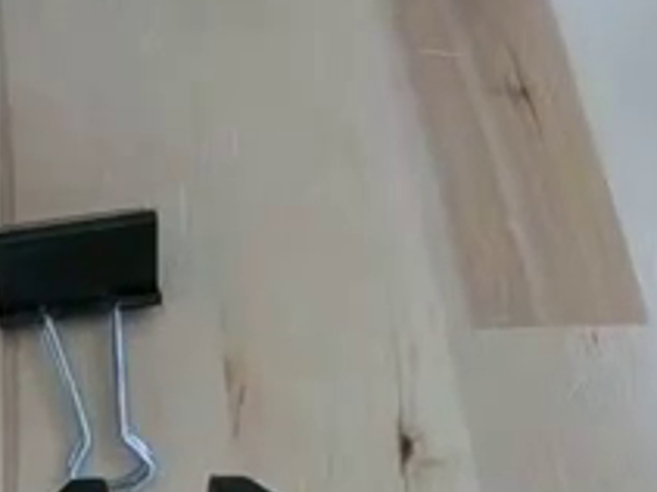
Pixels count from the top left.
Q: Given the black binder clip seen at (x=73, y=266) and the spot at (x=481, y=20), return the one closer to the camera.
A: the black binder clip seen at (x=73, y=266)
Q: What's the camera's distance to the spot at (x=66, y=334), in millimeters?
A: ~196 mm
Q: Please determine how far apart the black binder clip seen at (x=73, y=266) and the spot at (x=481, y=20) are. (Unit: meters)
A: ~0.124 m
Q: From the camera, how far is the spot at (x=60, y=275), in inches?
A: ~7.7 in
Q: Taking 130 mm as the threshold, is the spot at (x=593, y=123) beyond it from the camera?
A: yep
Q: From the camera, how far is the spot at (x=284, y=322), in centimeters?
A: ~21.0 cm
